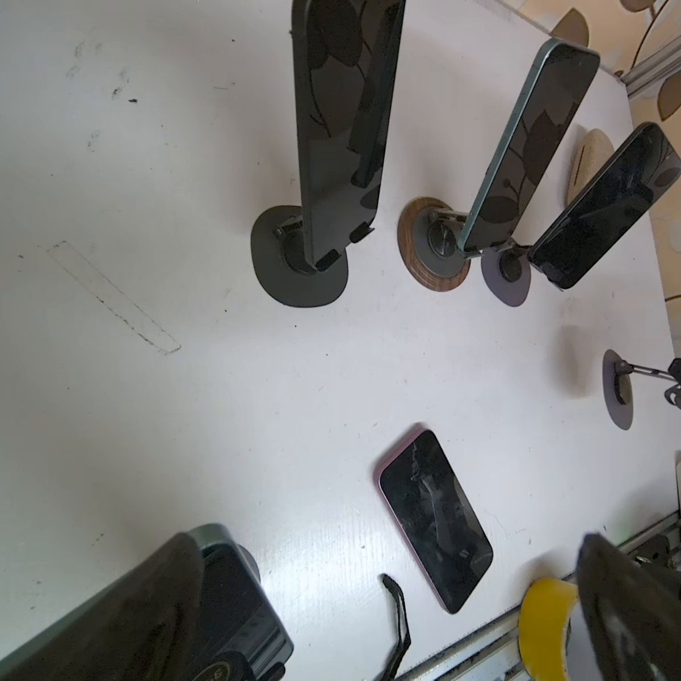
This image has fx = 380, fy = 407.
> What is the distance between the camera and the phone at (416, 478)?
Roughly 331 millimetres from the viewpoint.
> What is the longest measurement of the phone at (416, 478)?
That's around 146 millimetres.
